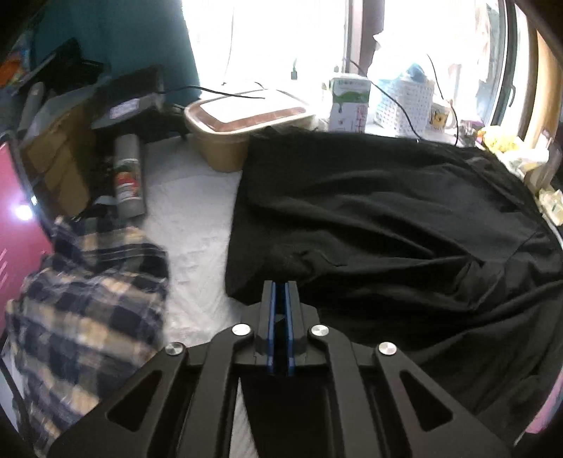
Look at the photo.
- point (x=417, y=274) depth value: 5 inches
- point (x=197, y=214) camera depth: 8 inches
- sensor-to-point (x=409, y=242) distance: 6 inches
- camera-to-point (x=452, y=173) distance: 9 inches
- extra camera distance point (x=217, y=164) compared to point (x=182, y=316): 4 inches
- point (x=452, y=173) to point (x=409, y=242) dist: 8 inches
